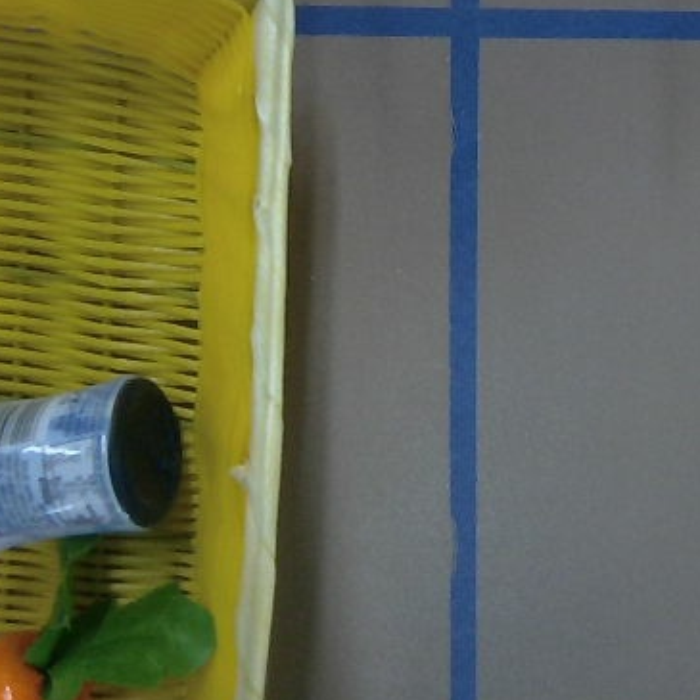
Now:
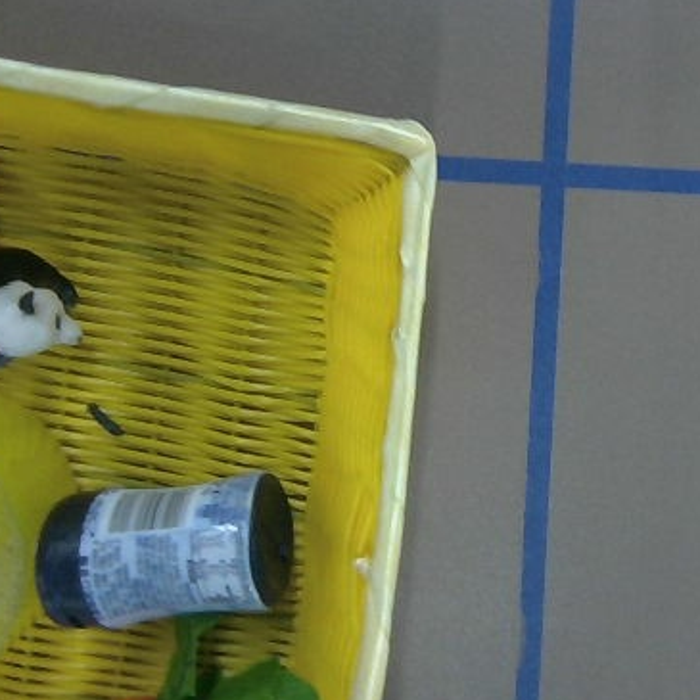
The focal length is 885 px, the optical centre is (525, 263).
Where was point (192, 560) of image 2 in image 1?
[45, 479]
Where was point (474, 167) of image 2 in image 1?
[372, 18]
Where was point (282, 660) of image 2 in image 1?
[184, 584]
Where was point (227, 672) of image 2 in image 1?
[122, 600]
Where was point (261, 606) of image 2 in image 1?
[134, 526]
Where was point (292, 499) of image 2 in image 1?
[178, 407]
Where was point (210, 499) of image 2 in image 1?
[66, 409]
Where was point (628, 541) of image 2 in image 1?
[567, 440]
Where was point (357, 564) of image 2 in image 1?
[233, 473]
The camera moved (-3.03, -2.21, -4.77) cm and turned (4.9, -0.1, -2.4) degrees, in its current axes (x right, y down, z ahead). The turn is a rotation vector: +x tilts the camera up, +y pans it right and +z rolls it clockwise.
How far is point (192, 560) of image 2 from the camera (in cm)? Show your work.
Same point in image 1: (45, 479)
Lens distortion: small
Corrected for the turn = (45, 479) rotated by (-4.9, 0.1, 2.4) degrees = (25, 540)
Disparity in x = 25 - 192 = -167 px
Pixels from centre = 25 - 525 = -500 px
Depth = (focal length · move right - pixels from centre · move ahead) / disparity = (885 · (-3.03) - (-500) · (-4.77)) / (-167) = (-2681.55 - 2385) / (-167) = -5066.55 / (-167) = 30.3 cm
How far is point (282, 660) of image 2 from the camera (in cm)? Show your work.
Same point in image 1: (184, 584)
Lens distortion: small
Corrected for the turn = (184, 584) rotated by (-4.9, 0.1, 2.4) degrees = (159, 657)
Disparity in x = 159 - 282 = -123 px
Pixels from centre = 159 - 525 = -366 px
Depth = (focal length · move right - pixels from centre · move ahead) / disparity = (885 · (-3.03) - (-366) · (-4.77)) / (-123) = (-2681.55 - 1745.82) / (-123) = -4427.37 / (-123) = 36.0 cm
